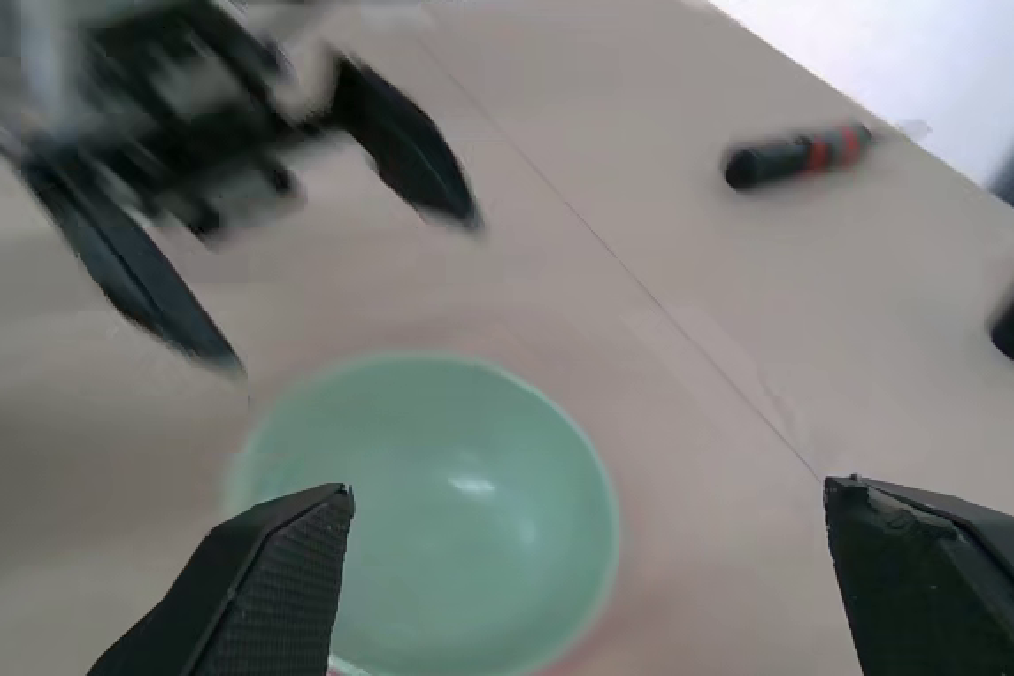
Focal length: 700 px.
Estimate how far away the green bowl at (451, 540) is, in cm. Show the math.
Physical span ~ 14.6 cm
Endpoints: (341, 369), (535, 671)
Span in the image = sqrt((535 - 341)**2 + (671 - 369)**2) = 359 px
Depth = focal length * physical span / span in the image = 700 * 14.6 / 359 = 28.5 cm
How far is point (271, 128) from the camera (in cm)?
20.4
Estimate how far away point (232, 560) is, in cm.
7.1
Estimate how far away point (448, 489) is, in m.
0.313
